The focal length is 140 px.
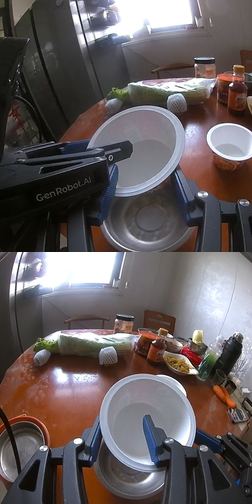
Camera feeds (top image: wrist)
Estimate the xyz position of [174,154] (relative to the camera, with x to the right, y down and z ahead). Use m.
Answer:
(0.039, 0.024, 0.111)

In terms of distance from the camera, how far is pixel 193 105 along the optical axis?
45.0cm

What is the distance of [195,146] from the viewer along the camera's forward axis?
301mm

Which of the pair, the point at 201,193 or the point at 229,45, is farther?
the point at 229,45

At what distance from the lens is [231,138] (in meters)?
0.250

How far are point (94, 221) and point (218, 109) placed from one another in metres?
0.468

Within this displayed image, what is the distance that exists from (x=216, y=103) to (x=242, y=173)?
29.9 centimetres

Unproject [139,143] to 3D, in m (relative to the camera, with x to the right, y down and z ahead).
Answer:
(0.017, 0.023, 0.189)

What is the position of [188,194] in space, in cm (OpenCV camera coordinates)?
(3.7, 4.2, 7.4)

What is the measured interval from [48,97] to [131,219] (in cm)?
140.7

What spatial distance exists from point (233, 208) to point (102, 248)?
21.5 centimetres

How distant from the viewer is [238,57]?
3.081 ft

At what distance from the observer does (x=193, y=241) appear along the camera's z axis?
140 millimetres

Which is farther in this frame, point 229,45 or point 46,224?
point 229,45

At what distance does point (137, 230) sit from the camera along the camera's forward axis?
0.603 ft

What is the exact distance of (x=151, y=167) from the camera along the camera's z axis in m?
0.159

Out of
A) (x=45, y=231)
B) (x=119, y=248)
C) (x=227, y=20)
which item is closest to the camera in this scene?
(x=45, y=231)

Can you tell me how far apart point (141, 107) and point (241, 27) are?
1493mm

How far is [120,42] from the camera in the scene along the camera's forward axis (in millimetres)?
1055

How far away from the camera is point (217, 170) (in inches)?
8.93

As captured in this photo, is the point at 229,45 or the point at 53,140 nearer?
the point at 229,45

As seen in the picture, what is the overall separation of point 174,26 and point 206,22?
33.0 centimetres

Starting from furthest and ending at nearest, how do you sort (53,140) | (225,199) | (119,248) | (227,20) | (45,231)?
(53,140) → (227,20) → (225,199) → (119,248) → (45,231)
